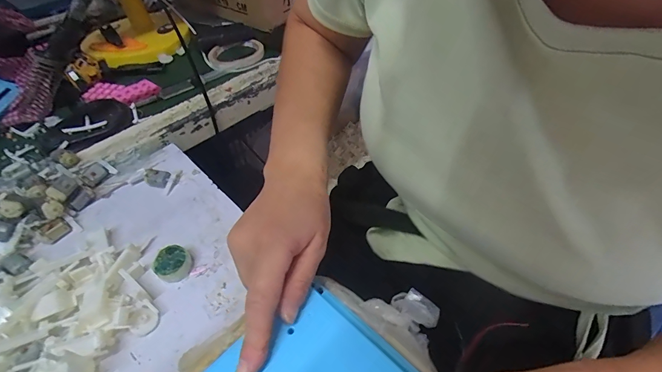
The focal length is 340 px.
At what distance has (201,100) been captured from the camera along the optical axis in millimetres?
507

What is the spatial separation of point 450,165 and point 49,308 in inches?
13.72

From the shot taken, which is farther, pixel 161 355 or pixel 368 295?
pixel 368 295

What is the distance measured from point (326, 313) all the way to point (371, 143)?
5.41 inches

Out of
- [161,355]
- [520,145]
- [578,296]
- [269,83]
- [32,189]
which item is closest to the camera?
[520,145]

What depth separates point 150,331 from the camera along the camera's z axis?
0.976ft

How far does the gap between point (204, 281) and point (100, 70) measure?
0.45m

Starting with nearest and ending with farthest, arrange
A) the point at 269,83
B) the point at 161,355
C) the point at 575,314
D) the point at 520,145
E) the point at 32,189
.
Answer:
the point at 520,145
the point at 161,355
the point at 575,314
the point at 32,189
the point at 269,83

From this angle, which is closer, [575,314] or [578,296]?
[578,296]

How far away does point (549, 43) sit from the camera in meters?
0.17

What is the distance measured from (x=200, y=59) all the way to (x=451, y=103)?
1.813ft

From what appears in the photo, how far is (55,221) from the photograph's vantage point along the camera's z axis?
14.44 inches

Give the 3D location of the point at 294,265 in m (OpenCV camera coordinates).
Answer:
(-0.025, 0.056, 0.243)

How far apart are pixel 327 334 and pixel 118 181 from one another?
0.34 m

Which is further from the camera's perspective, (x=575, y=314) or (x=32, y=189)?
(x=32, y=189)

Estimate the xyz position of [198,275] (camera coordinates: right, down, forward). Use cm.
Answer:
(-12.9, 8.7, 33.3)

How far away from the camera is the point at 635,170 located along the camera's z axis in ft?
0.55

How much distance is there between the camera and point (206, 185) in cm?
41.1

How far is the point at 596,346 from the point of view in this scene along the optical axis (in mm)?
313

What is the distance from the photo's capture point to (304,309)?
0.24 m

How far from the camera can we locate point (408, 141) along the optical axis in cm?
25.1

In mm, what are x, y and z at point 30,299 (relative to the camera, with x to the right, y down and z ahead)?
(-258, 98, 295)

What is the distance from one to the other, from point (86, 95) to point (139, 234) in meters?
0.32
